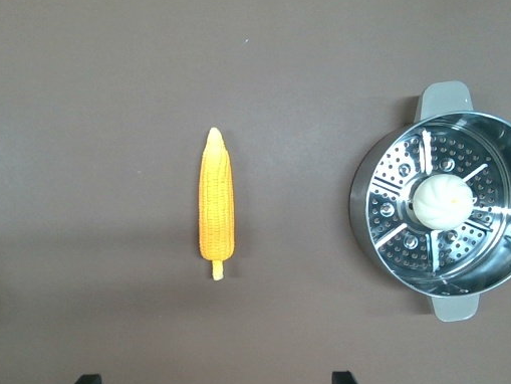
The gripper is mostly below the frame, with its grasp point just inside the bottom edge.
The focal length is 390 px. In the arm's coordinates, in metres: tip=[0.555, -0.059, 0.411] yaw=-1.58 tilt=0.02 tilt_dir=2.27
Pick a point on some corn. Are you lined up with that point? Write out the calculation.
Corn: at (216, 180)
Spot straight below the gripper: (238, 240)
Error right in the image ≈ -0.027 m
Error up in the image ≈ 0.089 m
Image right, in the arm's axes = (cos(yaw), sin(yaw)) = (cos(-1.58), sin(-1.58)) = (-0.009, -1.000)
Image up, in the arm's axes = (-sin(yaw), cos(yaw)) = (1.000, -0.009)
Move = error right × image right + error up × image up = -0.027 × (-0.009, -1.000) + 0.089 × (1.000, -0.009) = (0.089, 0.026) m
Target = tip + move = (0.555, -0.059) + (0.089, 0.026) = (0.644, -0.033) m
Length of the move = √(0.089² + 0.026²) = 0.093 m
Lined up (within 0.02 m)? 0.093 ≥ 0.02, so no
